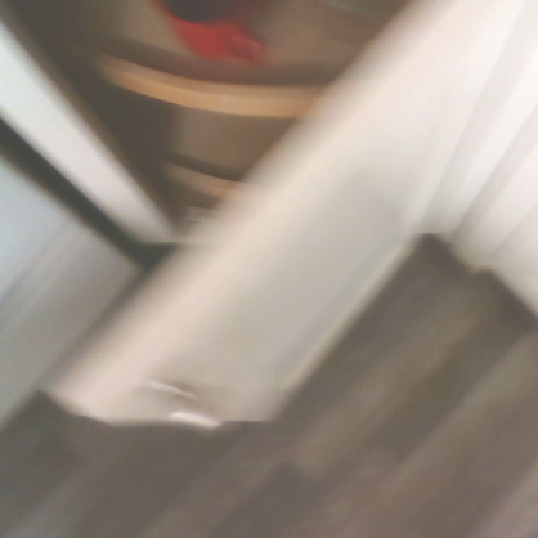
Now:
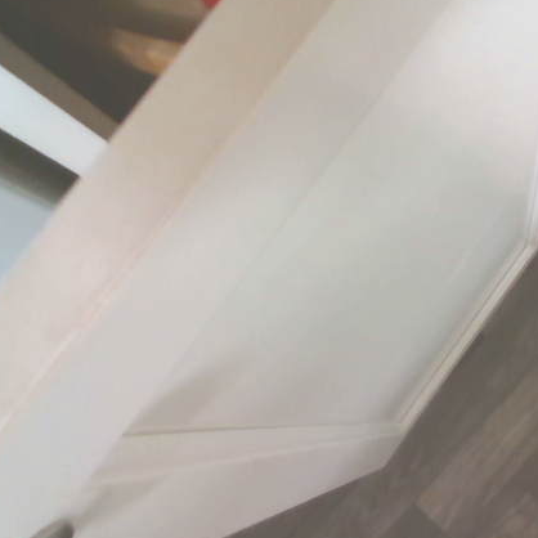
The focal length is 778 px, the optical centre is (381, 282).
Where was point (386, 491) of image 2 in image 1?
[263, 442]
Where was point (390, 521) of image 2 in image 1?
[264, 468]
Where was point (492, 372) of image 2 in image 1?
[358, 346]
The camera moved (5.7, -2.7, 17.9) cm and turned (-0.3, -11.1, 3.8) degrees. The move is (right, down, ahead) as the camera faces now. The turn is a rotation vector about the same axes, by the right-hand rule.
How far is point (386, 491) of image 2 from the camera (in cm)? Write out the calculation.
Match in image 1: (263, 442)
Lens distortion: small
Corrected for the turn = (263, 442) rotated by (0.3, 11.1, -3.8) degrees = (425, 439)
Shift in y = 439 − 491 = -52 px
Pixels from centre = 439 − 282 = 157 px
Depth = (focal length × move down − pixels from centre × move ahead) ÷ shift = (778 × (-2.7) − 157 × 17.9) ÷ (-52) = (-2100.6 − 2810.3) ÷ (-52) = -4910.9 ÷ (-52) = 94.4 cm
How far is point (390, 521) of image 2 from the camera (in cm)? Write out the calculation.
Match in image 1: (264, 468)
Lens distortion: small
Corrected for the turn = (264, 468) rotated by (0.3, 11.1, -3.8) degrees = (428, 464)
Shift in y = 464 − 521 = -57 px
Pixels from centre = 464 − 282 = 182 px
Depth = (focal length × move down − pixels from centre × move ahead) ÷ shift = (778 × (-2.7) − 182 × 17.9) ÷ (-57) = (-2100.6 − 3257.8) ÷ (-57) = -5358.4 ÷ (-57) = 94.0 cm
